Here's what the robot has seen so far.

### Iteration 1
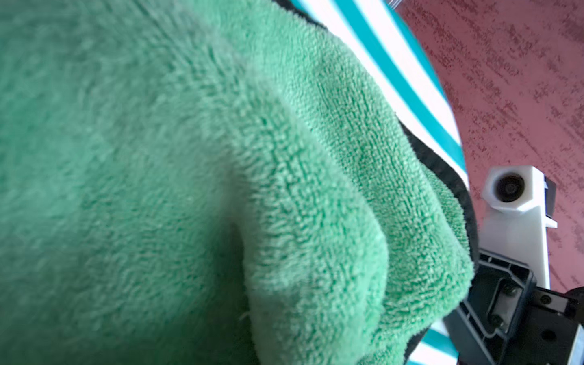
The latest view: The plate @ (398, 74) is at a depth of 13.0 cm.

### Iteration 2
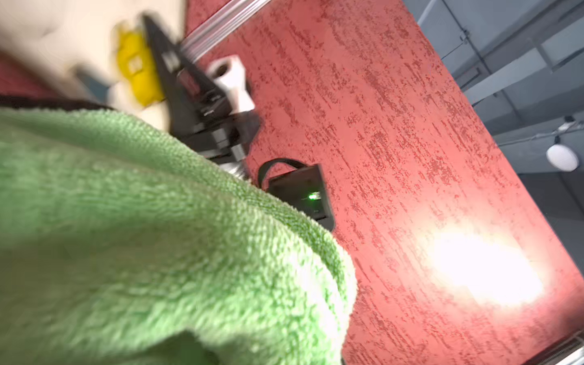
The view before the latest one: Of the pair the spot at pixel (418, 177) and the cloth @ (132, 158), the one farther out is the spot at pixel (418, 177).
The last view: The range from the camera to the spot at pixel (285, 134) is 64.7 cm.
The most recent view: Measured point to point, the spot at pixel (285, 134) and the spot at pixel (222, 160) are 44.2 cm apart.
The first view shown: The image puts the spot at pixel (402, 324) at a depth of 8.1 cm.
